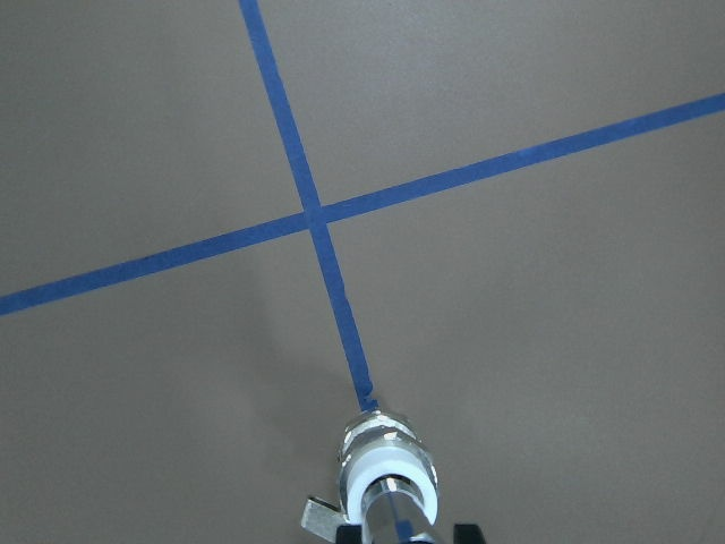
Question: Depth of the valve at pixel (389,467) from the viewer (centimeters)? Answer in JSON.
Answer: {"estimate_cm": 19.8}

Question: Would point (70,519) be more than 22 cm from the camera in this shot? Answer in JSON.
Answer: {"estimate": true}

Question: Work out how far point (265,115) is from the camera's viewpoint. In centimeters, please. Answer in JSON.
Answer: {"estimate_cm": 29.3}

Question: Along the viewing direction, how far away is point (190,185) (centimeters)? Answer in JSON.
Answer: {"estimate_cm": 28.8}

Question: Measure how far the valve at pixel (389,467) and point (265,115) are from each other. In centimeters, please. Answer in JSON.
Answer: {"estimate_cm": 19.8}

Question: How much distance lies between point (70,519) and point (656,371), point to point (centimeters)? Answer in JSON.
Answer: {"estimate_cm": 32.9}

